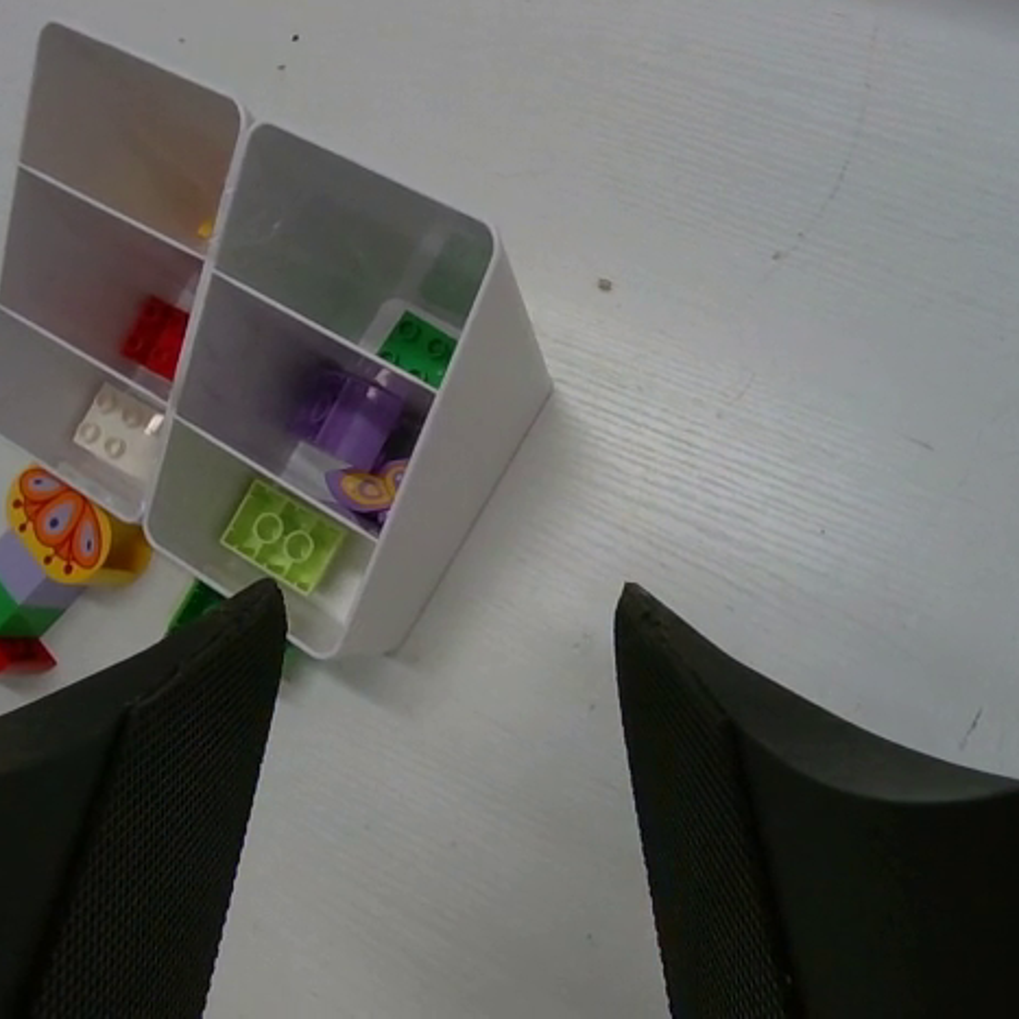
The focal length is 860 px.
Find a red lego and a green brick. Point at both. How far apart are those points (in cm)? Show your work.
Red lego: at (156, 337), depth ≈ 39.5 cm
Green brick: at (291, 540), depth ≈ 36.4 cm
Difference across the image ≈ 11.7 cm
Depth difference = 39.5 - 36.4 = 3.1 cm
Straight-line distance = √(difference across the image² + depth difference²) = √(11.7² + 3.1²) = 12.1 cm
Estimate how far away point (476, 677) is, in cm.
36.0
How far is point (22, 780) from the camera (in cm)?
6.7
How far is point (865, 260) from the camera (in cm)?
35.3
